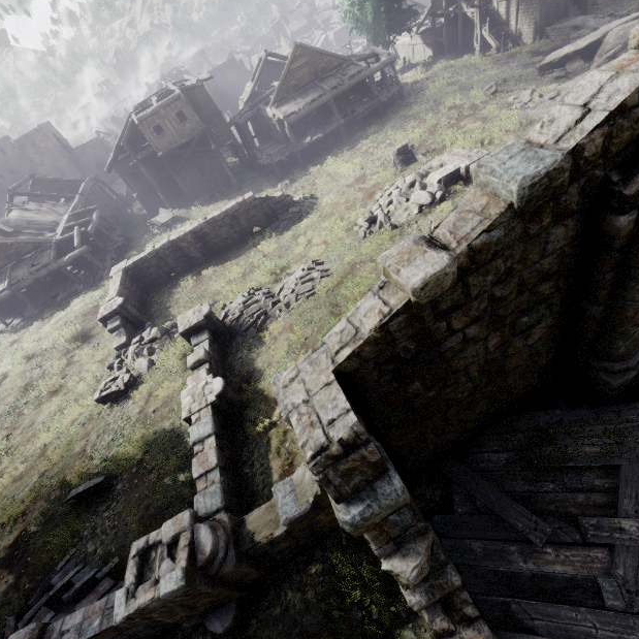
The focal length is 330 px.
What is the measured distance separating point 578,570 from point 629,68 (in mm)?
6841

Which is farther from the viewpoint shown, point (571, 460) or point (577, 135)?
point (571, 460)

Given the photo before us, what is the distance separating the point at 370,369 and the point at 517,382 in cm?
370

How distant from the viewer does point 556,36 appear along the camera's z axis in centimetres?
2845

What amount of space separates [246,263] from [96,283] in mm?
15340

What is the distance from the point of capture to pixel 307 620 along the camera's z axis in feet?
22.4

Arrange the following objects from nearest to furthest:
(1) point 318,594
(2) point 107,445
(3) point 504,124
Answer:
(1) point 318,594, (2) point 107,445, (3) point 504,124

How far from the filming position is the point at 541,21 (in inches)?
1130

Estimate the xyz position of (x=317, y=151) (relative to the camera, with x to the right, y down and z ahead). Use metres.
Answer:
(-0.19, -16.46, 32.18)

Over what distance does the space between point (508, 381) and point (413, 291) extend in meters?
3.74

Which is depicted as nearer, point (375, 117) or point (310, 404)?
point (310, 404)

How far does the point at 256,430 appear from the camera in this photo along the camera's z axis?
10761 millimetres

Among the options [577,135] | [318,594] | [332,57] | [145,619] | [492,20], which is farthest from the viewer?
[492,20]

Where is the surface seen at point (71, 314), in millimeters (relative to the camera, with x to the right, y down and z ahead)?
(-17122, -359, 22823)

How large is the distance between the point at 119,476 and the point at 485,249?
13.9 m

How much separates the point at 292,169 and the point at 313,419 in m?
31.3

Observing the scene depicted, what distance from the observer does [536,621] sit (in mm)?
5064

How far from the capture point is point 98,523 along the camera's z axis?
1082cm

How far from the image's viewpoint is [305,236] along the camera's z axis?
66.5ft

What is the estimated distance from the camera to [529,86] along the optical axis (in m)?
22.5

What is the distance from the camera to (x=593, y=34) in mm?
21839

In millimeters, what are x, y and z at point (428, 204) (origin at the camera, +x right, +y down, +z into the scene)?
(4727, -4944, 14216)

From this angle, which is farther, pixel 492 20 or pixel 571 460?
pixel 492 20
